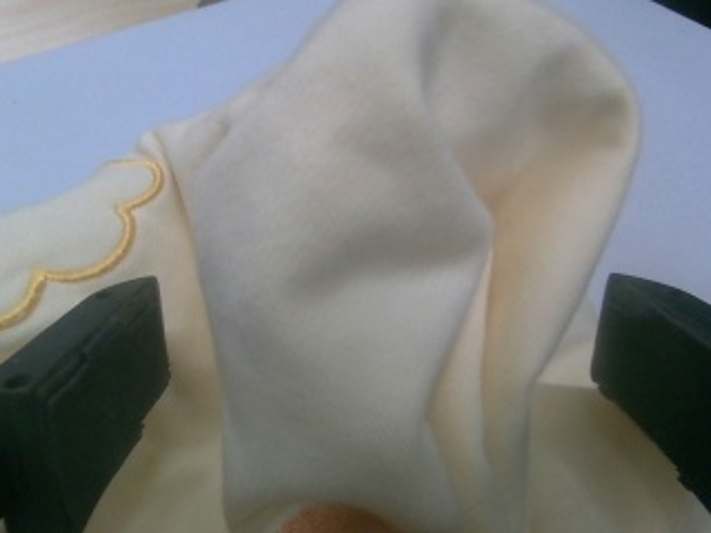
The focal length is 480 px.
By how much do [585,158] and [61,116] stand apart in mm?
189

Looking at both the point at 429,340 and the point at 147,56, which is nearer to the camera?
the point at 429,340

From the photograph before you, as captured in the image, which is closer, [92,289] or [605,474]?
[92,289]

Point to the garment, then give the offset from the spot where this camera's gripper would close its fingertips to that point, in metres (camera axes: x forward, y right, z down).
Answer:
(361, 276), offset (-0.056, -0.003, -0.006)

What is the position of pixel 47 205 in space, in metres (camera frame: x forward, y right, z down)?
(0.110, -0.073, -0.014)

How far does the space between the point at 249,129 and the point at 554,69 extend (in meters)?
0.049

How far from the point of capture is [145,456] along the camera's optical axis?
0.101m

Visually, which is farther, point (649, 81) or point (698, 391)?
point (649, 81)

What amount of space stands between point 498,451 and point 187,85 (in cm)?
19.8

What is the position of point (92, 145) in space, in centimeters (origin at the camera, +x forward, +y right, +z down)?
(17.9, -10.1, -4.6)

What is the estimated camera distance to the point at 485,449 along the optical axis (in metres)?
0.073

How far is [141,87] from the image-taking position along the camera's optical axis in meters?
0.203

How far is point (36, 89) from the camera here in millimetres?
190

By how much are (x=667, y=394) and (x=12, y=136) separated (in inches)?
8.36

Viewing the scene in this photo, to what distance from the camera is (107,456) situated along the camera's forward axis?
7.2cm

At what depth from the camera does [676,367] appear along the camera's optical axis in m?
0.071

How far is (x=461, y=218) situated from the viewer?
0.221 feet

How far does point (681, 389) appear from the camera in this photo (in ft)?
0.233
